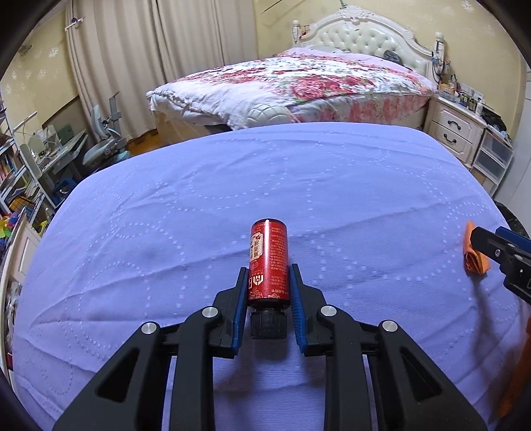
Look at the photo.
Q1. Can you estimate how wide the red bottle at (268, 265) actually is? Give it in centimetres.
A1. 2.1

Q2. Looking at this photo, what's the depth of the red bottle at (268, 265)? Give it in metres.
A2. 0.104

